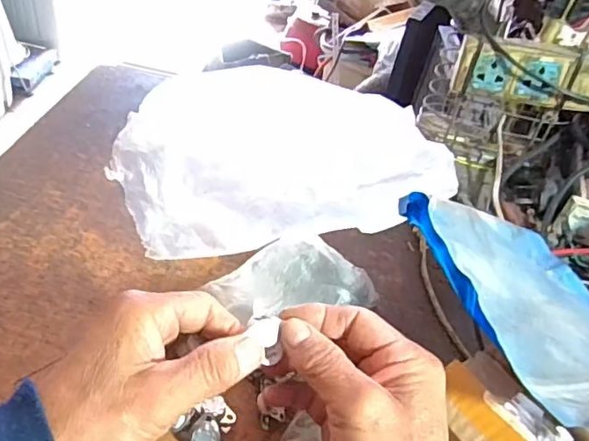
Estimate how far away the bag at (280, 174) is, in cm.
48.6
